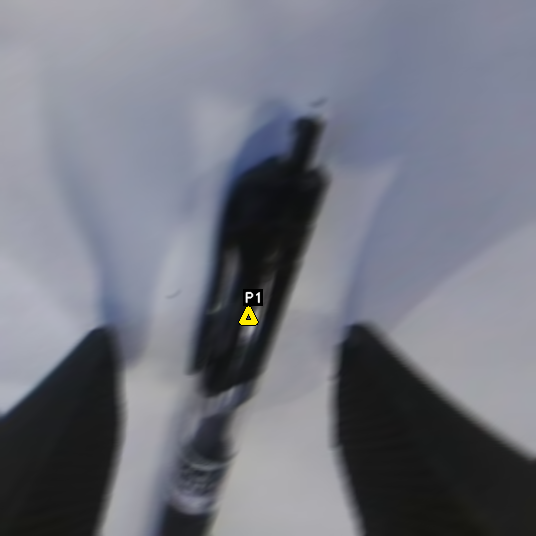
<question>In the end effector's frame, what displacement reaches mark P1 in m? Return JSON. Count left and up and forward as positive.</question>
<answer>{"left_m": -0.004, "up_m": 0.010, "forward_m": -0.006}</answer>
